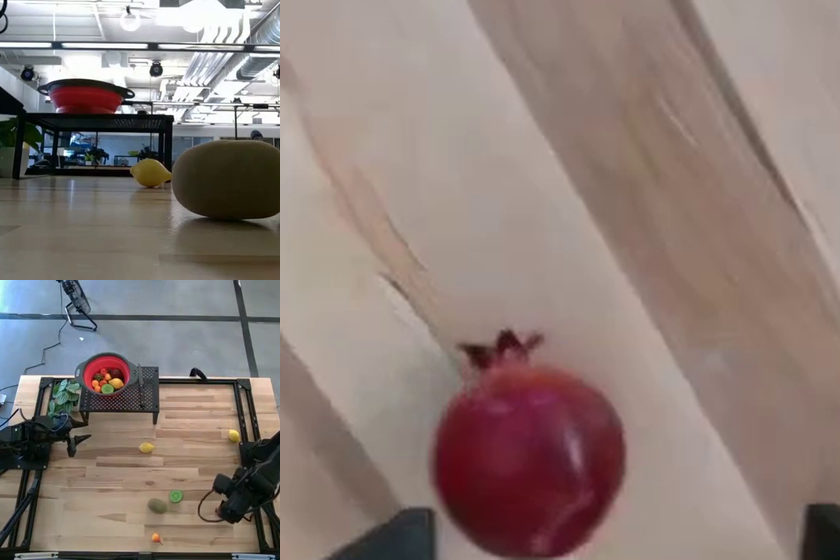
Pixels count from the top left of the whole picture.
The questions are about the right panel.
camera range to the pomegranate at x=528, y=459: 17.7 centimeters
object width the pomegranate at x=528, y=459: 4.5 centimeters
